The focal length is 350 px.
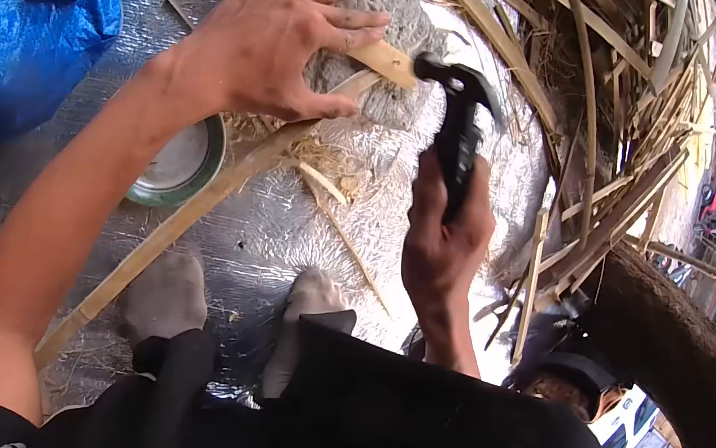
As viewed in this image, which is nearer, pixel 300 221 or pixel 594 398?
pixel 300 221

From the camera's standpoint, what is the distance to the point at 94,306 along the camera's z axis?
8.75 inches

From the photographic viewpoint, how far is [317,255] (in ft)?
1.43

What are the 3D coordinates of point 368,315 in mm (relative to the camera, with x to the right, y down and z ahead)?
(18, 135, 505)

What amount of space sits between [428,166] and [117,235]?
0.33m

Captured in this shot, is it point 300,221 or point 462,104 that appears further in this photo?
point 300,221

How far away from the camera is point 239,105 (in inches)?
8.28

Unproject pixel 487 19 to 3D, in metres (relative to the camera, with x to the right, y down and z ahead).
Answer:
(0.202, -0.299, 0.422)

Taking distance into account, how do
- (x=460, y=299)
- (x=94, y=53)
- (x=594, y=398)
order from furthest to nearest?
(x=594, y=398) > (x=460, y=299) > (x=94, y=53)

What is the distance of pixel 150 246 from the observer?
0.24 meters

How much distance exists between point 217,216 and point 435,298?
0.801 ft

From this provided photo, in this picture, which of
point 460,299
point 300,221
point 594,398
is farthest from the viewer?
point 594,398

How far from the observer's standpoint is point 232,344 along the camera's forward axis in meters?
0.42

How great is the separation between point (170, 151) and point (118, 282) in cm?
14.9

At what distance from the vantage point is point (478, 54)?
44.0cm

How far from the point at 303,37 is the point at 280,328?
14.33 inches

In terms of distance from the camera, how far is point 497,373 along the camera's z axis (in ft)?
2.83

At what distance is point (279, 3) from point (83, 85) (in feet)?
0.76

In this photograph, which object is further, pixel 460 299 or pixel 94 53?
pixel 460 299

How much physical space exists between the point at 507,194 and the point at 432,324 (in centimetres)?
36.6

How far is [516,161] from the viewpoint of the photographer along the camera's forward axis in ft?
1.77

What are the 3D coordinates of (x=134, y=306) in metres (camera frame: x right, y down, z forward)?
(-0.257, 0.095, 0.333)

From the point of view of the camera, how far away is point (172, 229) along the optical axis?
0.24m
